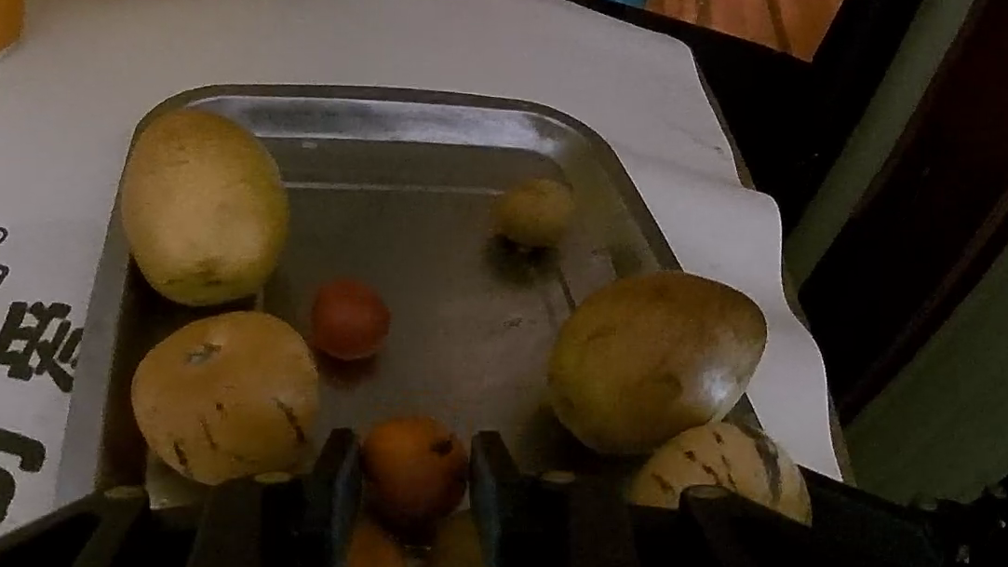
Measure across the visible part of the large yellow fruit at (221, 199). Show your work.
True span ≈ 5.0 cm
Edges: (124, 231), (281, 181)
Apparent span = √((281 − 124)² + (231 − 181)²) = 165 px
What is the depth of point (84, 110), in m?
0.276
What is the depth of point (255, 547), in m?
0.082
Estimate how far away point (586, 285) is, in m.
0.256
